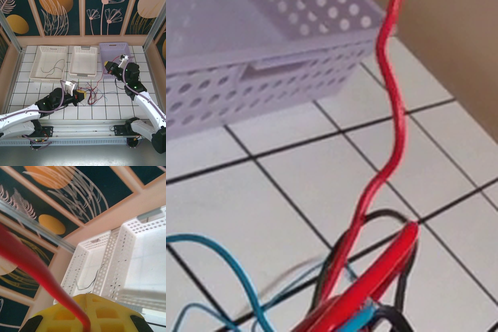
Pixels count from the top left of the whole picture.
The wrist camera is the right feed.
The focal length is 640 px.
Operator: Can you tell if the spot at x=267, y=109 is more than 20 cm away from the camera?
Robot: Yes
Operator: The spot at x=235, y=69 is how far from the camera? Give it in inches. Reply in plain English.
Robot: Relative to the camera, the spot at x=235, y=69 sits at a depth of 16.2 in.
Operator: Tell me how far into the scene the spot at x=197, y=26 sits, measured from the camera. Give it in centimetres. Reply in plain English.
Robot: The depth of the spot at x=197, y=26 is 53.2 cm.
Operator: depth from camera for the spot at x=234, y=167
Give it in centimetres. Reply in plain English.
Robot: In camera coordinates, the spot at x=234, y=167 has a depth of 44.3 cm.
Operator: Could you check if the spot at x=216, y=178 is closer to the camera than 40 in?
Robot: Yes
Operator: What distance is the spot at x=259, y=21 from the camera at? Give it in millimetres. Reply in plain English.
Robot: Looking through the camera, the spot at x=259, y=21 is about 581 mm away.
